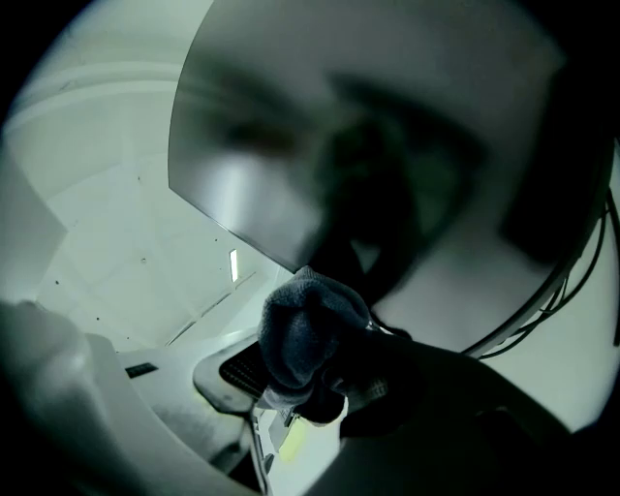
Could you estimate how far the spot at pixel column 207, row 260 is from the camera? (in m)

~3.12 m

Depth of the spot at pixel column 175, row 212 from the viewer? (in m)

~1.85 m

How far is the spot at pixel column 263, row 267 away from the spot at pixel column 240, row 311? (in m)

~1.70 m

